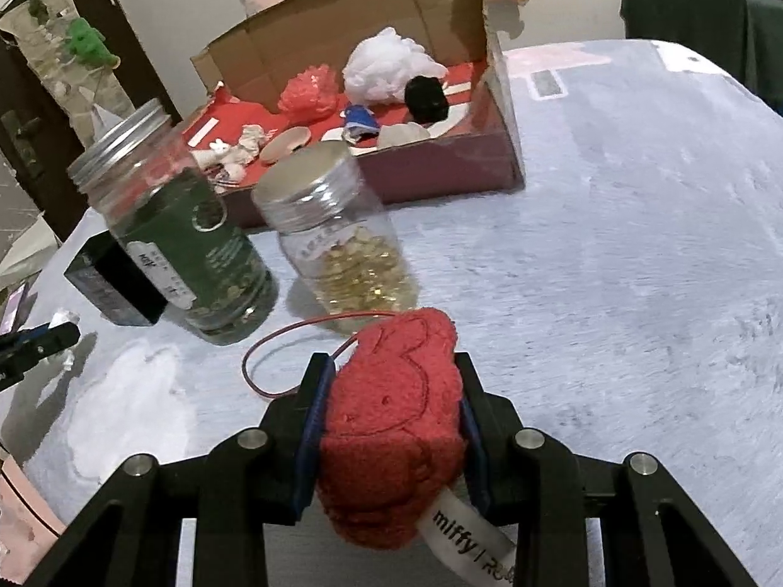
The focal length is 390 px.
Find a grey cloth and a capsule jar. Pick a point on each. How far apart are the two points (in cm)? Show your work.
Grey cloth: pixel (673, 305), depth: about 12.2 cm
Capsule jar: pixel (346, 248), depth: about 14.0 cm
Offset across the image: about 12.9 cm
Depth offset = 14.0 - 12.2 = 1.8 cm
Distance = sqrt(offset across the image^2 + depth offset^2) = sqrt(12.9^2 + 1.8^2) = 13.0 cm
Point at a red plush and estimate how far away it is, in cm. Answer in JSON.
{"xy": [394, 431], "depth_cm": 8.2}
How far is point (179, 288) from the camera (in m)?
0.170
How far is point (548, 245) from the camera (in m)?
0.169
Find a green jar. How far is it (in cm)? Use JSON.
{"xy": [183, 242], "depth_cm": 16.0}
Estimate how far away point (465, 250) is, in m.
0.185
